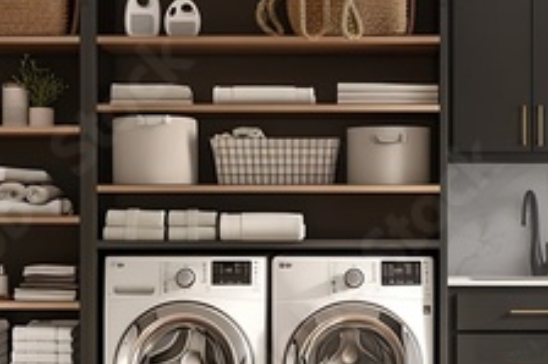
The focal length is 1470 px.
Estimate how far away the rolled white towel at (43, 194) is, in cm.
577.3
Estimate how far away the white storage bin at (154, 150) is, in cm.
573.4
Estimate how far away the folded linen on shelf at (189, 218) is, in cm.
573.0
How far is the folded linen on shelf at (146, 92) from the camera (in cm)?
577.0
